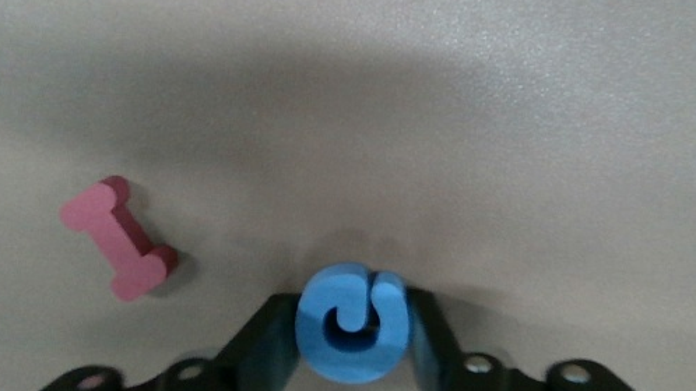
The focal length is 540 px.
The depth of the blue curled letter is 139 millimetres.
From the image, the width of the blue curled letter is estimated at 29 millimetres.
